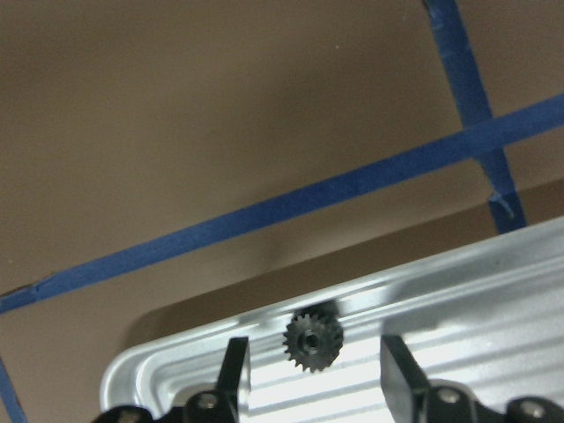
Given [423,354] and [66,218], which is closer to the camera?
[423,354]

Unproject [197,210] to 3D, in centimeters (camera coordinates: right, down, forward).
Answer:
(-3.7, 0.1, 16.6)

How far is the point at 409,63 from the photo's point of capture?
142 mm

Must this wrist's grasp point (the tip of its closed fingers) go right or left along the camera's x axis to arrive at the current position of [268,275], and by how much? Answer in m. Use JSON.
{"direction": "left", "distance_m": 0.018}

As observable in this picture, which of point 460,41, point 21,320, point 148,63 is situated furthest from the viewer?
point 21,320

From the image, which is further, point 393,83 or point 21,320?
point 21,320

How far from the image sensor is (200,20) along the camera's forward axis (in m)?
0.156

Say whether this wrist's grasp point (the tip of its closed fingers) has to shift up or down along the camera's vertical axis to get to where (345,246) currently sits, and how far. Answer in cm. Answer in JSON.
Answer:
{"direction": "up", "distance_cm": 4.6}

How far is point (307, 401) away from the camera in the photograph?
0.165m

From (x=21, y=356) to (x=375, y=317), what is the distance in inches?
6.73

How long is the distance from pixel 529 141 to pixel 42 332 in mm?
220

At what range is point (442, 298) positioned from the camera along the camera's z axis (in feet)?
0.485

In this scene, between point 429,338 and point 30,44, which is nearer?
point 429,338

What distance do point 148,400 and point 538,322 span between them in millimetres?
161

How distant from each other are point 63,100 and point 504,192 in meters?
0.178

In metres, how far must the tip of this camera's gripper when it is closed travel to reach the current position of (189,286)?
0.060

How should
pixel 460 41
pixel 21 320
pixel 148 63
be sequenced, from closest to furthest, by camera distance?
pixel 460 41
pixel 148 63
pixel 21 320

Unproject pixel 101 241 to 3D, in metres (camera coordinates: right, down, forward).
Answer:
(-0.081, 0.015, 0.178)

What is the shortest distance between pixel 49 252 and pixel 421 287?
0.162 meters

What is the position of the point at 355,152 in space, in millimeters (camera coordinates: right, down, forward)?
(25, -21, 149)

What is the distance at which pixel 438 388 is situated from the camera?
11.4 centimetres

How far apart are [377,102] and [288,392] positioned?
0.119m

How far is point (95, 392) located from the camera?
19.0 cm

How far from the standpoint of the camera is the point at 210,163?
0.163m

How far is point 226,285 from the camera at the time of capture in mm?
168

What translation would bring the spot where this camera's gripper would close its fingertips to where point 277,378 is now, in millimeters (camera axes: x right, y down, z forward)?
(-15, 9, 7)

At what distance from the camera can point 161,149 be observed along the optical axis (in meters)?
0.167
